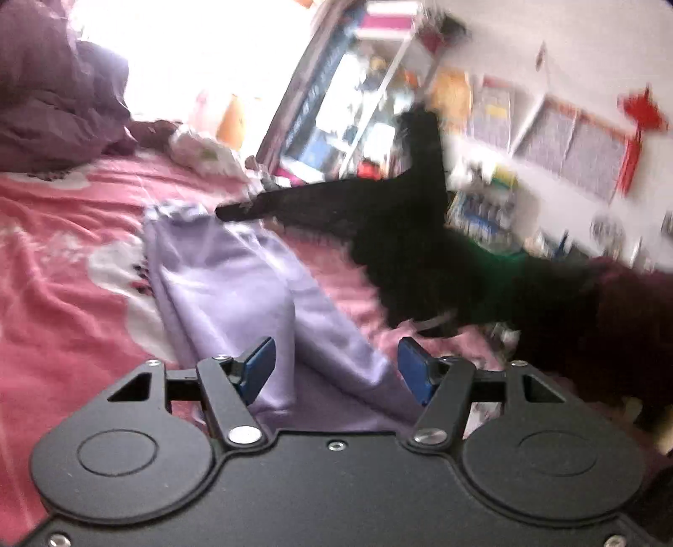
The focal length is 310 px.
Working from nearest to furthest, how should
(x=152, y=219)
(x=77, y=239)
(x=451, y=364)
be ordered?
(x=451, y=364) → (x=77, y=239) → (x=152, y=219)

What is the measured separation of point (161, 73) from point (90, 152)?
301.0cm

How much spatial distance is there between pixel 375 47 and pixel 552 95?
132.0cm

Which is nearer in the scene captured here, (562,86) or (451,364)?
(451,364)

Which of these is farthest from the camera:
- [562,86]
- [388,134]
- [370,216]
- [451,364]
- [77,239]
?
[388,134]

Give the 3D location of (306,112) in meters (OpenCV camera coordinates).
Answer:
(-0.247, -1.205, 2.175)

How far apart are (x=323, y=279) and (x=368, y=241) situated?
274 mm

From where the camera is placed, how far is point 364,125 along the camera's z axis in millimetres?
1882

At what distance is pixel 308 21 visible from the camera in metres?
1.930

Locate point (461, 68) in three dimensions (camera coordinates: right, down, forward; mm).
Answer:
(856, -1403, 1737)

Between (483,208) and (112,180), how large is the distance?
1.656m

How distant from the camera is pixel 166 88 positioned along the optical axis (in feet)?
8.399

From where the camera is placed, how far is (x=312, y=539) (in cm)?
3.4

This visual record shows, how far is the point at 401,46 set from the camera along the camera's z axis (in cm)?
164.6

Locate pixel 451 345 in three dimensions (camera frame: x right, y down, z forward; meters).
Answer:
(0.194, 0.129, 0.505)

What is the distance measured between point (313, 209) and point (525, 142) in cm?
183.3

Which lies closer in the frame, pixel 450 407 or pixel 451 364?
pixel 450 407

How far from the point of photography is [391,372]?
297 mm

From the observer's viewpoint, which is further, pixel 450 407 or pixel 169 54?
pixel 169 54

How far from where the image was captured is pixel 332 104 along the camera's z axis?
2.129 meters

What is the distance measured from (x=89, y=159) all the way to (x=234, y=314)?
1.772ft

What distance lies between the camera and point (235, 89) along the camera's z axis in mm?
3047

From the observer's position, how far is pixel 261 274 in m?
0.317
